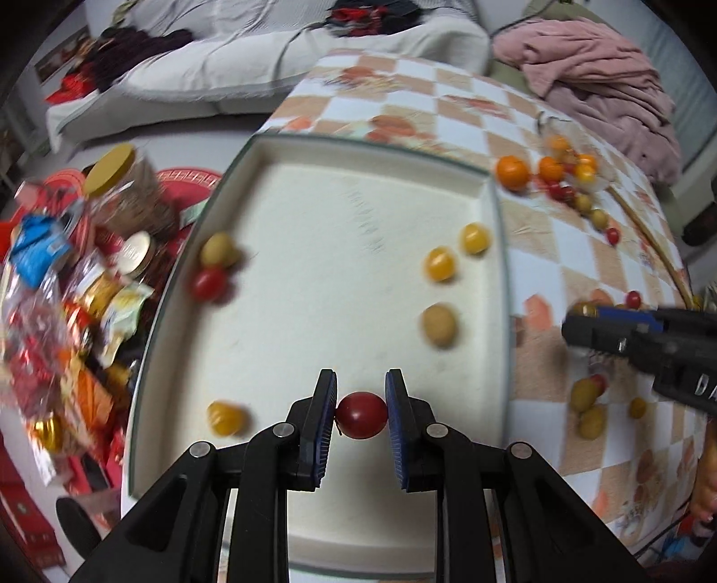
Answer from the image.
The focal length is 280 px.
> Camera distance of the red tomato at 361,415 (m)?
0.109 metres
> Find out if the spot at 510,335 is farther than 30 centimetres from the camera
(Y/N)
N
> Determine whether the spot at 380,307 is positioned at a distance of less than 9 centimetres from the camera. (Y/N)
N
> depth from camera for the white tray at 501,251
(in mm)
173 millimetres
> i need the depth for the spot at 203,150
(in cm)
98.6 centimetres
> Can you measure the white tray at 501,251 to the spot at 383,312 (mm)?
94 millimetres
